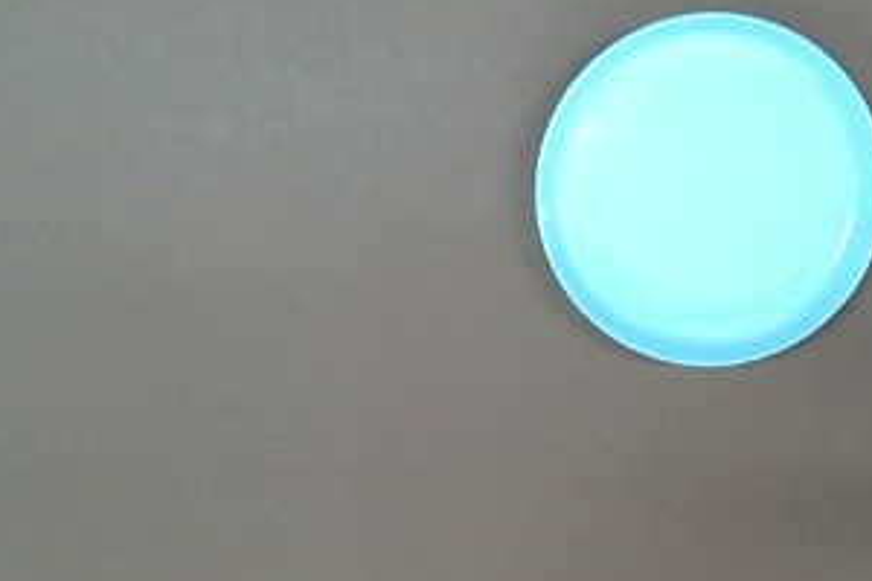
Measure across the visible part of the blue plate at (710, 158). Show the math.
Physical span ~ 18.5 cm
Edge pixels: (710, 13), (710, 364)
Span in the image = 364 - 13 = 351 px
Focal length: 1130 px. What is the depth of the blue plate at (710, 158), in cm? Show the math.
Distance from the camera = focal length * physical span / span in the image = 1130 * 18.5 / 351 = 59.6 cm
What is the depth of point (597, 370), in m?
0.633
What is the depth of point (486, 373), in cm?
63.6
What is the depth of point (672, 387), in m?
0.633
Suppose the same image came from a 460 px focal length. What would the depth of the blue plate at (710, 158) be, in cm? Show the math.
Distance from the camera = focal length * physical span / span in the image = 460 * 18.5 / 351 = 24.2 cm
